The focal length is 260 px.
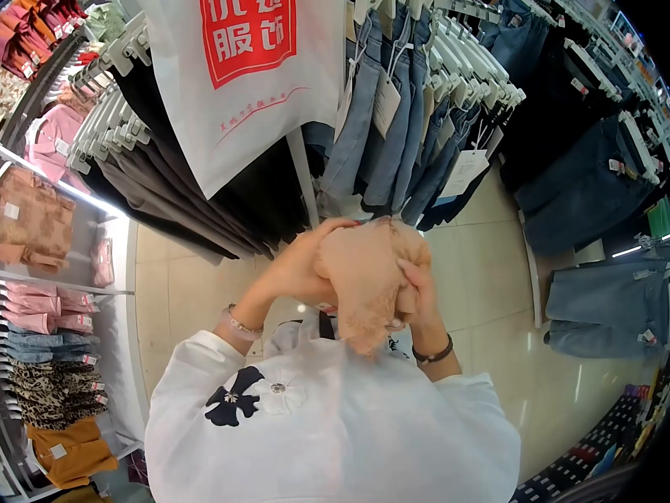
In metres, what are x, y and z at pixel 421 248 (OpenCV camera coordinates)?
(0.089, -0.002, 0.256)

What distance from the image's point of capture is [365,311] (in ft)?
0.80

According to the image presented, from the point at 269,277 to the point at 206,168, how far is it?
176 mm

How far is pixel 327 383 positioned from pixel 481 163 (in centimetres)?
47.8

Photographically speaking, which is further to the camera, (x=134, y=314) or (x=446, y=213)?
(x=134, y=314)

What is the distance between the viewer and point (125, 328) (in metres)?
1.12

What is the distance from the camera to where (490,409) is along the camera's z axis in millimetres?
213

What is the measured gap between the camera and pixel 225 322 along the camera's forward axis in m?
0.32

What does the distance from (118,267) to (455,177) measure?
1756mm

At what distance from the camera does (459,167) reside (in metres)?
0.43

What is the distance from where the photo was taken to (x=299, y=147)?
0.59m

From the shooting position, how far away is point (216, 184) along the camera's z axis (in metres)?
0.35

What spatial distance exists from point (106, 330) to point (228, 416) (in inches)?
67.00

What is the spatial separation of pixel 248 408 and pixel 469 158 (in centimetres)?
50.9

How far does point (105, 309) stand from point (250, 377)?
166.2 centimetres

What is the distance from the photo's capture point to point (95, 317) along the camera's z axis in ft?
3.69

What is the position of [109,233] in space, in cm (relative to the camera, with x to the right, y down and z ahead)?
(-148.9, -11.7, 121.6)

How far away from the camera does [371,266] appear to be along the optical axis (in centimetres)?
23.8

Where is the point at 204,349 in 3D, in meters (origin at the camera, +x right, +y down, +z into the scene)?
(-0.171, 0.132, 0.292)
